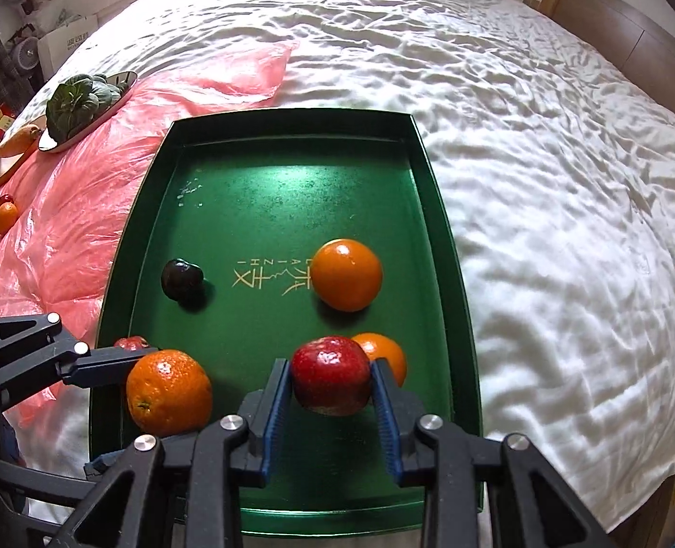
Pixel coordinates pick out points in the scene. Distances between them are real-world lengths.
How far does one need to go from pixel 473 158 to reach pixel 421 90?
119mm

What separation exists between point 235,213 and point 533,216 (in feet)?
0.812

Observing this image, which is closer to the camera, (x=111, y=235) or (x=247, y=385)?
(x=247, y=385)

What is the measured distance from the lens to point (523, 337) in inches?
6.34

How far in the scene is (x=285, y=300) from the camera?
7.12 inches

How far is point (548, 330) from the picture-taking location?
160 mm

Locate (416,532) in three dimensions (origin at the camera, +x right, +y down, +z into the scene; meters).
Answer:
(0.048, 0.150, 0.118)

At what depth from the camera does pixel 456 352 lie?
159mm

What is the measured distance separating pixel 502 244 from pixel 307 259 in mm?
143

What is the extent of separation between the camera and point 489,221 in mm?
209

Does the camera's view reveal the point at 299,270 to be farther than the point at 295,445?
Yes

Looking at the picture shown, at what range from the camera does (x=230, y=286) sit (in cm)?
18.3

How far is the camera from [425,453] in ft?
0.221

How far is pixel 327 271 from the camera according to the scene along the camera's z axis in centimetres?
15.7

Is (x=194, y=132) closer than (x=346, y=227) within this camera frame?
No

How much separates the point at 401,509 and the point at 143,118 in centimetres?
41.4

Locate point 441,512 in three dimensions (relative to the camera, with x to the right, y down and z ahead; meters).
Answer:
(0.022, 0.050, 0.044)

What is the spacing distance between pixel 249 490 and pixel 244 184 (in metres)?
0.217

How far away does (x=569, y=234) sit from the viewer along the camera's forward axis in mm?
207

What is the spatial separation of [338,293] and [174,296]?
4.02 inches

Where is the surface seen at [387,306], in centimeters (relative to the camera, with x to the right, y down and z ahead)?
(3.1, 2.0, 18.3)

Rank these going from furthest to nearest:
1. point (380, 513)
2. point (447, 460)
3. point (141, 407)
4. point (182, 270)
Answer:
point (182, 270) > point (380, 513) > point (141, 407) > point (447, 460)

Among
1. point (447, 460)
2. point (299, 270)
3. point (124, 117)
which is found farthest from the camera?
point (124, 117)
